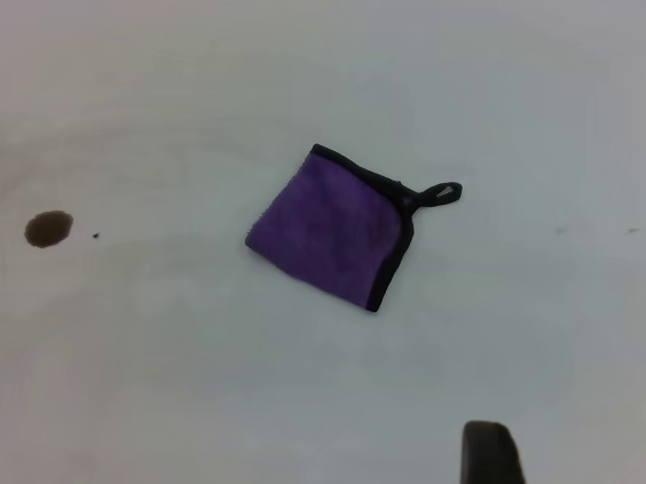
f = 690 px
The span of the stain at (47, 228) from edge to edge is 3.4 cm.
